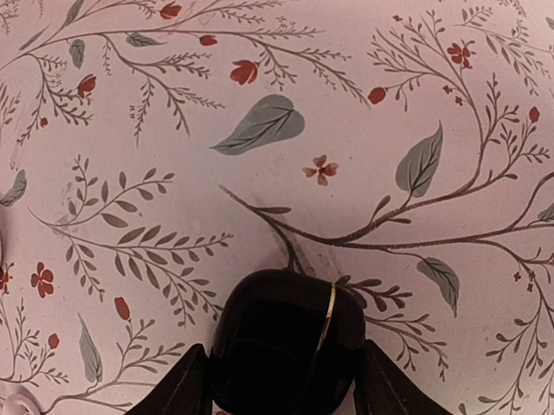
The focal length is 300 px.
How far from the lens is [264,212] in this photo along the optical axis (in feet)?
0.332

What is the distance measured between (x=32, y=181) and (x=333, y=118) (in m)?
0.141

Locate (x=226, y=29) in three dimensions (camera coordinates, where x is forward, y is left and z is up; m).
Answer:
(0.110, 0.022, 0.075)

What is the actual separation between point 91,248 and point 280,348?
0.085 m

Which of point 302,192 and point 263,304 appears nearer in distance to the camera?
point 263,304

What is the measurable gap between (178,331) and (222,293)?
0.024 metres

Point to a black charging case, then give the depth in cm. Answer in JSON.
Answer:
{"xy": [290, 332], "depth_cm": 7.6}

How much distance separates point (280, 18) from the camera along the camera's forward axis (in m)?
0.109

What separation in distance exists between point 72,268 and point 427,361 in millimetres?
149

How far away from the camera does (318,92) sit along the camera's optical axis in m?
0.105

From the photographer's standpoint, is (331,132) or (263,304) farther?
(331,132)

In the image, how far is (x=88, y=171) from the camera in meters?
0.107

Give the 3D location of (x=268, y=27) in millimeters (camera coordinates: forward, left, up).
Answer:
(109, 4, 75)

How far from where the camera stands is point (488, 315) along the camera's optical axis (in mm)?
93

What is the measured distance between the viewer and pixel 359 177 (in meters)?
0.101

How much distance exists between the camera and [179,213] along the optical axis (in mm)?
103

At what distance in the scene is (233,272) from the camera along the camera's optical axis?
0.327 ft
